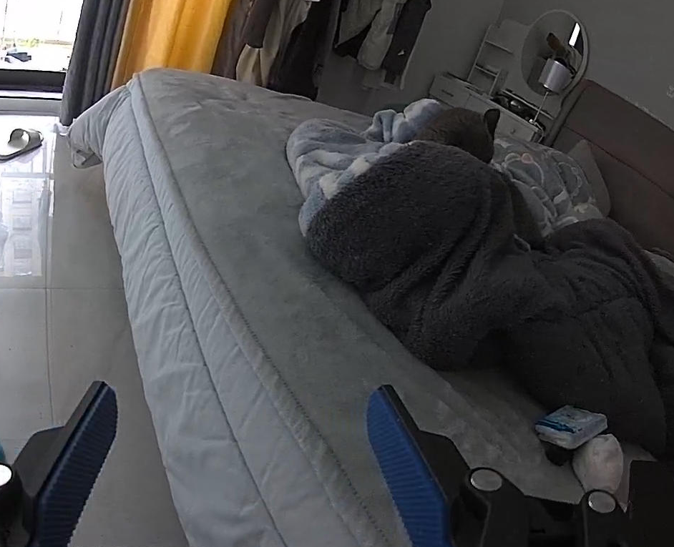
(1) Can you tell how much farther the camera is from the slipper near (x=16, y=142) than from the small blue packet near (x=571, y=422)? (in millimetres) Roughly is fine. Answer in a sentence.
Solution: The slipper near (x=16, y=142) is 818mm farther back.
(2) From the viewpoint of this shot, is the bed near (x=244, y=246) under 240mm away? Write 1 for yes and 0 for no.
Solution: 0
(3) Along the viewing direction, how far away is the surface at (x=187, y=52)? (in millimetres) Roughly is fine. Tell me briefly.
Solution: Somewhere near 1588mm.
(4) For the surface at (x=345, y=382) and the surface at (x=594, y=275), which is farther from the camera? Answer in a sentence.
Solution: The surface at (x=594, y=275) is further.
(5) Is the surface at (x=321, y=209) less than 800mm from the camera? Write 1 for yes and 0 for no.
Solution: 1
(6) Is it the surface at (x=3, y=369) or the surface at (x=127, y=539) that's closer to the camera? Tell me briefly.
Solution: The surface at (x=127, y=539), by the look of it.
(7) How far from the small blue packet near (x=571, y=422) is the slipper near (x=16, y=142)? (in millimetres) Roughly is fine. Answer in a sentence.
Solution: I get 1699mm.
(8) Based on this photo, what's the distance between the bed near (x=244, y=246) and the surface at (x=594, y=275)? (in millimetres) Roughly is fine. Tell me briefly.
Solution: 476mm or so.
